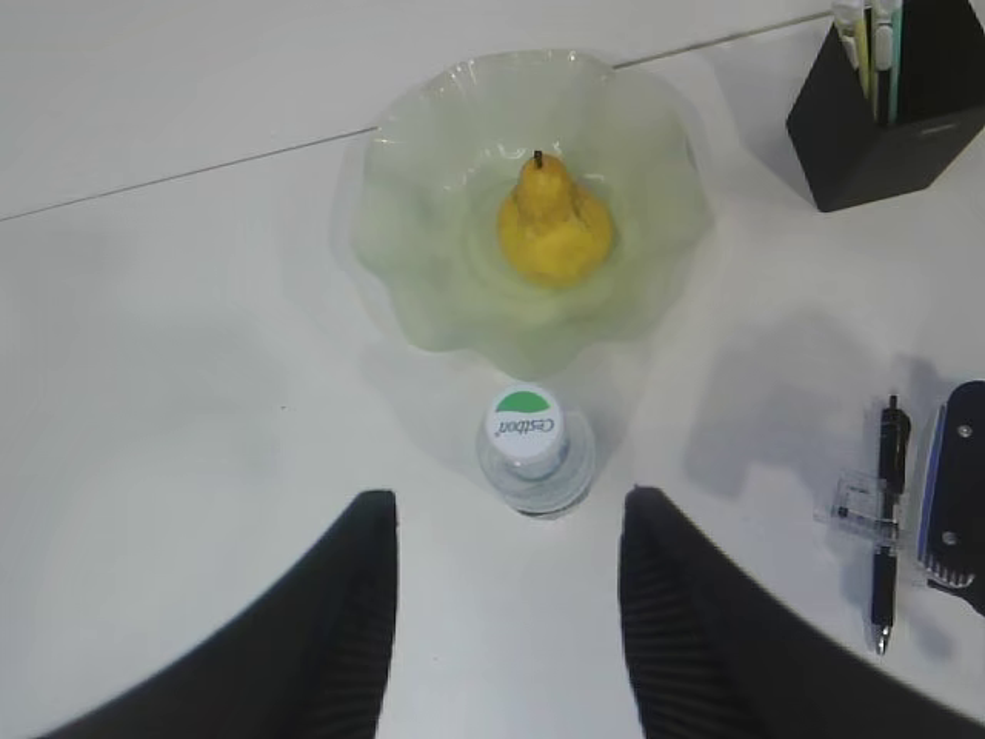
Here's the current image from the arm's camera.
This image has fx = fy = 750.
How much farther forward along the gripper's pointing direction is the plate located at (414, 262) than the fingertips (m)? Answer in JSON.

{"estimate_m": 0.376}

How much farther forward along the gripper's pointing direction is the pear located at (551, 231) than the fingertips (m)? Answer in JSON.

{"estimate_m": 0.341}

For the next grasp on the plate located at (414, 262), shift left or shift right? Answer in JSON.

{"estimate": "left"}

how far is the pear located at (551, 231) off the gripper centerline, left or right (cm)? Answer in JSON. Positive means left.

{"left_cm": -3.0}

